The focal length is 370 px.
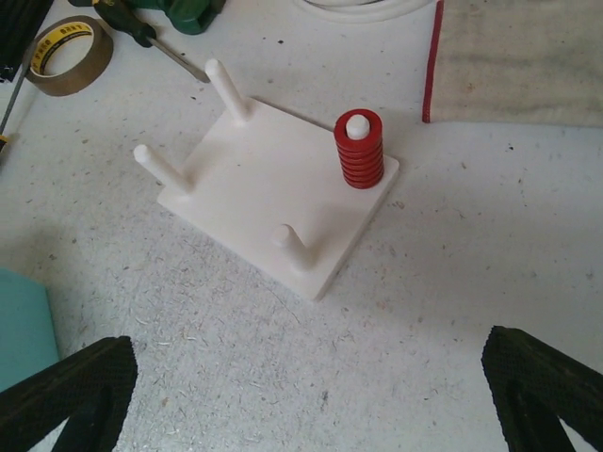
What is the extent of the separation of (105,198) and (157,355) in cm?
15.4

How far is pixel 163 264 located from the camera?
0.959 feet

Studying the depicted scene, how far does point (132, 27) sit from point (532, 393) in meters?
0.453

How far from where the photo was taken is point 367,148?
218mm

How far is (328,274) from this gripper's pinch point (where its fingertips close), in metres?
0.152

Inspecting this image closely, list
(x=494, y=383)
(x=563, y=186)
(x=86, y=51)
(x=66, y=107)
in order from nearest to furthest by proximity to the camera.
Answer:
(x=494, y=383) < (x=563, y=186) < (x=66, y=107) < (x=86, y=51)

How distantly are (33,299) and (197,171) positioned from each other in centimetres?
16.2

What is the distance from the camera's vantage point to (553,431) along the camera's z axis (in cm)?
7.7

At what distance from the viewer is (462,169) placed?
0.881ft

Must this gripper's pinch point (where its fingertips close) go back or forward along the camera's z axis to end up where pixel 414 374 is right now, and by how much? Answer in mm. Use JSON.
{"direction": "forward", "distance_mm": 130}

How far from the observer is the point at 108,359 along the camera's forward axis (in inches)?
3.34

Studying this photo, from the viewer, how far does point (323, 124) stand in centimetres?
30.9

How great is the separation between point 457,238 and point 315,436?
159 mm

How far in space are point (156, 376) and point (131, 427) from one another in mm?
36

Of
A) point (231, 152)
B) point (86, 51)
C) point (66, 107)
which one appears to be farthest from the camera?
point (86, 51)

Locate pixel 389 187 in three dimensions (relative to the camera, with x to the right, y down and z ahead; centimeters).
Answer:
(6.7, -2.7, 27.0)

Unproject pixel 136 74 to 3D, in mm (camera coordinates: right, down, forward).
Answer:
(-172, -158, 384)

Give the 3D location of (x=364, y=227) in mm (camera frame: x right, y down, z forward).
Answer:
(46, 2, 261)

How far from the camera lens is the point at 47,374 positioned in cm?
7.0

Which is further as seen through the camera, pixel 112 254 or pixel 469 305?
pixel 112 254

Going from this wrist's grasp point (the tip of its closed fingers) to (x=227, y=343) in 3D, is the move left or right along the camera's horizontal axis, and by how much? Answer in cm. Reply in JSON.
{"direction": "left", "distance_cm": 5.1}

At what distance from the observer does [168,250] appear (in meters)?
0.296

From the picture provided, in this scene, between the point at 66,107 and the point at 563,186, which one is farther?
the point at 66,107

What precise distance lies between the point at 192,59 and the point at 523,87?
30.2 centimetres

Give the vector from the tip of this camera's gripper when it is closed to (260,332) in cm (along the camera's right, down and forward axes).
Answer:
(-2.8, 4.3, 16.0)

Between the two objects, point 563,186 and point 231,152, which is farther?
point 231,152

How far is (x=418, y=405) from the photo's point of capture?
0.219 meters
